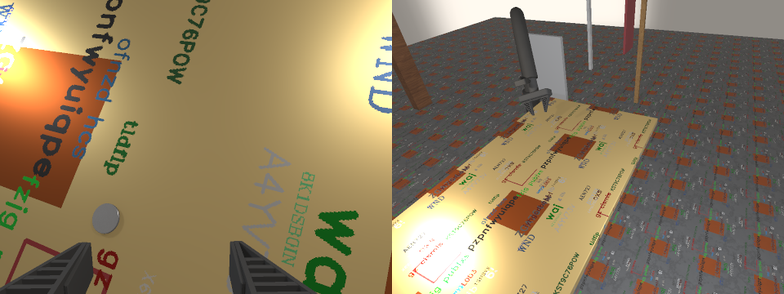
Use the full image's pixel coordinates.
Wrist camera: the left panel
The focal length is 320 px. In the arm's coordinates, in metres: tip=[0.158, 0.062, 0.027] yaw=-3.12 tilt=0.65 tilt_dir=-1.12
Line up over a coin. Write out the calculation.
Coin: pixel (105, 218)
Spot straight below the gripper: (206, 258)
Error right in the picture ≈ -0.071 m
Error up in the picture ≈ 0.028 m
Picture right, in the arm's axes = (cos(yaw), sin(yaw)) = (cos(-3.12), sin(-3.12)) = (-1.000, -0.022)
Picture up, in the arm's axes = (-sin(yaw), cos(yaw)) = (0.022, -1.000)
Move = error right × picture right + error up × picture up = -0.071 × (-1.000, -0.022) + 0.028 × (0.022, -1.000) = (0.072, -0.026) m
Target = tip + move = (0.158, 0.062) + (0.072, -0.026) = (0.230, 0.036) m
Distance to move = √(0.072² + (-0.026)²) = 0.077 m
Lined up already (within 0.02 m)? 0.077 ≥ 0.02, so no
